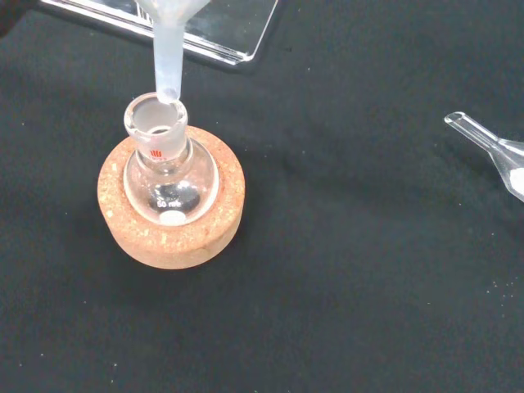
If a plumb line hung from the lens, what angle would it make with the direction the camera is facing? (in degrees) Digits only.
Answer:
27
